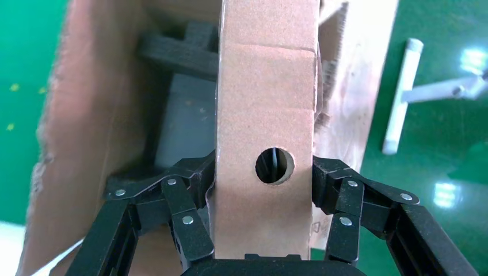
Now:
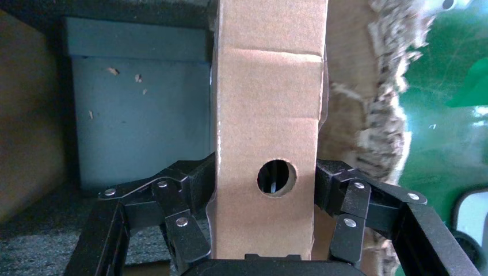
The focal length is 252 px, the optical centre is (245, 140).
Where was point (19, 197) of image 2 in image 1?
[125, 162]
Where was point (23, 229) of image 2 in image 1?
[126, 177]
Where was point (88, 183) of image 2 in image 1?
[157, 165]
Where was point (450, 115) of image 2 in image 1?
[430, 184]
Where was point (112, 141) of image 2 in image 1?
[177, 144]
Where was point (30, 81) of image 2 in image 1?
[147, 101]
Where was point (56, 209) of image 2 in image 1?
[140, 174]
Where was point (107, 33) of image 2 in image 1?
[192, 83]
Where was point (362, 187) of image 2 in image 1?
on the gripper
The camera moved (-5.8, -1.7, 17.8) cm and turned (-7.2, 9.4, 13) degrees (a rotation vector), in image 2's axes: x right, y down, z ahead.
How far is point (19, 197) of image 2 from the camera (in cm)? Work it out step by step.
In image 1: (125, 162)
Lens distortion: small
Without the rotation = (125, 162) rotated by (7.2, -9.4, -13) degrees = (77, 165)
Shift in x = 77 − 19 = 58 px
Pixels from centre = 77 − 245 = -168 px
Depth = (focal length × move right − pixels from centre × move ahead) / shift = (252 × (-5.8) − (-168) × 17.8) / 58 = (-1461.6 − (-2990.4)) / 58 = 1528.8 / 58 = 26.4 cm
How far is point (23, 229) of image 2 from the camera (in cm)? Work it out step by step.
In image 1: (126, 177)
Lens distortion: small
Without the rotation = (126, 177) rotated by (7.2, -9.4, -13) degrees = (83, 180)
Shift in x = 83 − 23 = 60 px
Pixels from centre = 83 − 245 = -162 px
Depth = (focal length × move right − pixels from centre × move ahead) / shift = (252 × (-5.8) − (-162) × 17.8) / 60 = (-1461.6 − (-2883.6)) / 60 = 1422 / 60 = 23.7 cm
